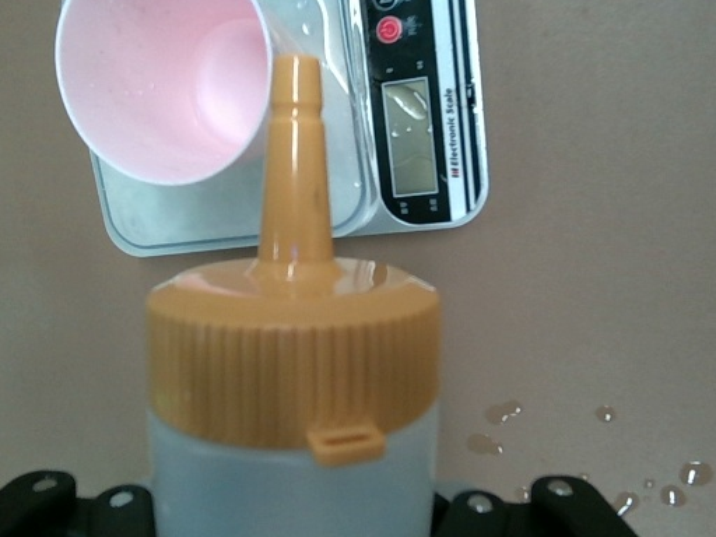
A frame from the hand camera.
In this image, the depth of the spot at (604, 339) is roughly 28cm.
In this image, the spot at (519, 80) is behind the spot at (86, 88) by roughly 8cm.
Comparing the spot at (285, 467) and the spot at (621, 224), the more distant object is the spot at (621, 224).
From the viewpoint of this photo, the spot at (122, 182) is 28cm away.
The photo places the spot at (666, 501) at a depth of 29cm.
